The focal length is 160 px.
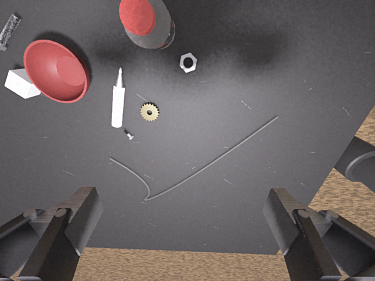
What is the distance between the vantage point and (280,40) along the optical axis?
10.01 inches

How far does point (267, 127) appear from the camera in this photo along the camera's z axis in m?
0.330

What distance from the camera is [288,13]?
237 millimetres

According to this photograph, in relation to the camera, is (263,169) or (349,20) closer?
(349,20)

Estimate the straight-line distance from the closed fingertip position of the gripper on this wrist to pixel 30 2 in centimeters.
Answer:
35.7

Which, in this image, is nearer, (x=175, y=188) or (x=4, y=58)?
(x=4, y=58)

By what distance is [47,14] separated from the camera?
0.787ft

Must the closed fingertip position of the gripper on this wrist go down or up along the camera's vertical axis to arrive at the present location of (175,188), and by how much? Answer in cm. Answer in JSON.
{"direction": "down", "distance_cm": 8.9}

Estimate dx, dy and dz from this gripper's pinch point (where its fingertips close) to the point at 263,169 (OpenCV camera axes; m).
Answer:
(0.186, 0.030, 0.281)

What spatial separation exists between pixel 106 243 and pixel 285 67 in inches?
28.23

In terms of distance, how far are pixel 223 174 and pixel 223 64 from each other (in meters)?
0.247

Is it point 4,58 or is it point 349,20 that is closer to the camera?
point 349,20

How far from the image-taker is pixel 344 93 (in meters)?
0.294

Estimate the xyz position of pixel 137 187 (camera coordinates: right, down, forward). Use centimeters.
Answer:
(-13.2, 12.2, 41.7)

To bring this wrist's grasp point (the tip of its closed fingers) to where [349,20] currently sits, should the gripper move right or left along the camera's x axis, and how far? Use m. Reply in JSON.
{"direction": "right", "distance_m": 0.249}

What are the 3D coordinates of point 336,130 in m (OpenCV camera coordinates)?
(0.312, -0.020, 0.332)

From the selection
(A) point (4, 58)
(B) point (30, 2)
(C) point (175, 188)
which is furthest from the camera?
(C) point (175, 188)

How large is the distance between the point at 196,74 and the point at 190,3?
97 mm

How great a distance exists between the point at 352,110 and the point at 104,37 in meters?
0.470

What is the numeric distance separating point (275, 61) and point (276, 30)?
44 millimetres

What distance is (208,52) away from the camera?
26.4cm

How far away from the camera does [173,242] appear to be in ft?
1.794

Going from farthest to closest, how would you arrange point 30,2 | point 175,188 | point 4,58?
point 175,188 > point 4,58 > point 30,2

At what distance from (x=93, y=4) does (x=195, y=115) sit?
0.232m

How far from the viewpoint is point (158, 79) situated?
0.285 metres

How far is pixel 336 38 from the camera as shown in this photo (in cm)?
25.2

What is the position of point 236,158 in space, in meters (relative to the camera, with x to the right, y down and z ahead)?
(0.114, 0.042, 0.369)
